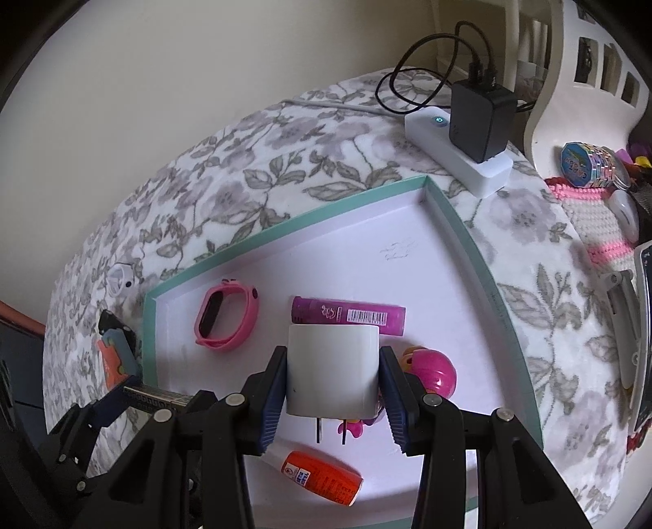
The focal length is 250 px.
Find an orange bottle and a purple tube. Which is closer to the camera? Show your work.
Orange bottle: pixel (322, 478), depth ≈ 12.5 cm
Purple tube: pixel (348, 315), depth ≈ 16.7 cm
Comparison: 12.5 < 16.7
Closer: orange bottle
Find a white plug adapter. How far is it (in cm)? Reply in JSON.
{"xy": [332, 370], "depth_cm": 10.2}
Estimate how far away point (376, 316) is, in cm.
16.3
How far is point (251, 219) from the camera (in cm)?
24.3
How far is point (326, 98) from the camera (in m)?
0.306
